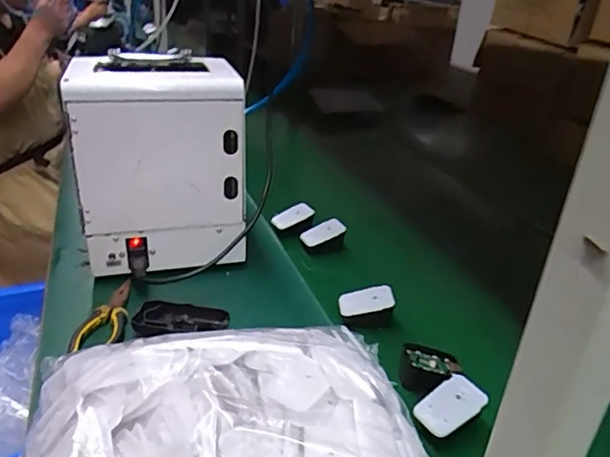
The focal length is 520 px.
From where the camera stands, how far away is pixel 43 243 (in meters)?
1.438

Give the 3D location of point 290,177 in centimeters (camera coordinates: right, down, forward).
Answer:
(-5.4, -19.5, 199.6)

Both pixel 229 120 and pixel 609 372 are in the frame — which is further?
pixel 229 120

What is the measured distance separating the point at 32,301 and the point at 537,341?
83.9 cm

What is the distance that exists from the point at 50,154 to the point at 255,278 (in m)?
1.033

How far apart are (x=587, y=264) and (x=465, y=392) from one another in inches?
12.76

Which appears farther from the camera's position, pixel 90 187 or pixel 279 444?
pixel 90 187

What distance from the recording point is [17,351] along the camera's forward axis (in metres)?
0.803

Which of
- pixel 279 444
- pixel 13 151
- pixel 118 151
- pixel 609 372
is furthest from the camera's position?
pixel 13 151

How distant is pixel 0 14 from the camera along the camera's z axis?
140.1 cm

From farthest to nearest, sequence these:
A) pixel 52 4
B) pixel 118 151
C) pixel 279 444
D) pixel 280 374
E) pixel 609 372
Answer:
1. pixel 52 4
2. pixel 118 151
3. pixel 280 374
4. pixel 279 444
5. pixel 609 372

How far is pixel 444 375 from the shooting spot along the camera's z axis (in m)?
0.564

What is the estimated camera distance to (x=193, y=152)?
685mm

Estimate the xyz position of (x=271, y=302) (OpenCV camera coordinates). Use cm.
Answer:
(-4.6, 10.2, 71.7)

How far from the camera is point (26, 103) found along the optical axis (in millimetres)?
1525

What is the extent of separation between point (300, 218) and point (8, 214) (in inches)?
38.71

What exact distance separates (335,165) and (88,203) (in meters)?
1.277

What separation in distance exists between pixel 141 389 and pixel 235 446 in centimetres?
10.4

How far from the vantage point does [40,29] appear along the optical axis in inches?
52.70

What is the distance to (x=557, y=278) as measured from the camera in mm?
259

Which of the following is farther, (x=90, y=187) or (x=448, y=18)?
(x=448, y=18)

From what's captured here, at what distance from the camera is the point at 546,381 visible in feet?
0.954

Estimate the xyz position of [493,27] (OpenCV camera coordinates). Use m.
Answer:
(0.682, -0.728, 1.894)
